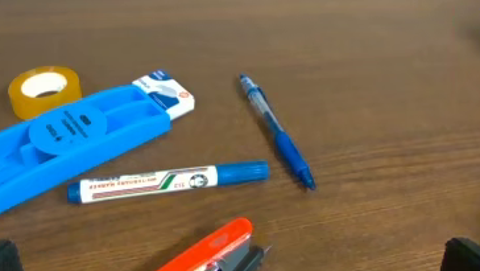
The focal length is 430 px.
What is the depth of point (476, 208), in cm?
32.1
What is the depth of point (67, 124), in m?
0.309
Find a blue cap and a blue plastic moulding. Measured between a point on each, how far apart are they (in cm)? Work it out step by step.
Blue cap: at (245, 172), depth ≈ 31.1 cm
Blue plastic moulding: at (53, 147), depth ≈ 29.2 cm
Offset across the image ≈ 13.4 cm
Depth offset = 31.1 − 29.2 = 1.9 cm
Straight-line distance = √(offset across the image² + depth offset²) = √(13.4² + 1.9²) = 13.5 cm
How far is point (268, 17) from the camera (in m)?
0.523
